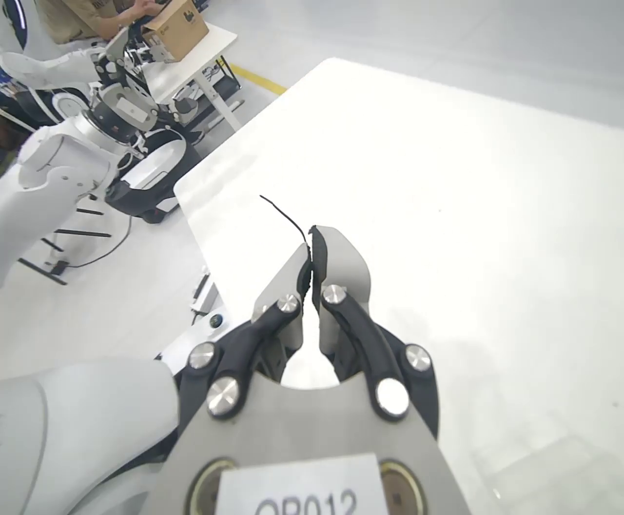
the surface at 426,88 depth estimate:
43.5cm
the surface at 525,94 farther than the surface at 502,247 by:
79.7cm
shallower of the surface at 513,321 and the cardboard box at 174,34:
the surface at 513,321
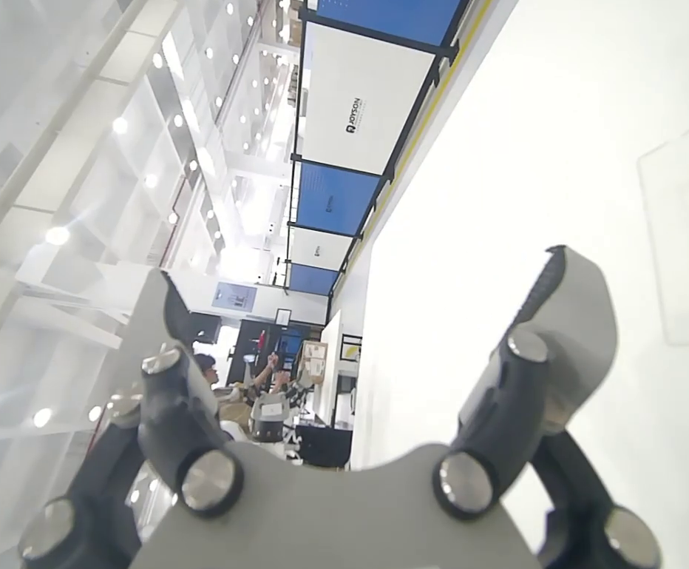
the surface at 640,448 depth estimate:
18.5cm
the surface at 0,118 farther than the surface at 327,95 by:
81.1cm
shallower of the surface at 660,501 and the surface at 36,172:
the surface at 660,501
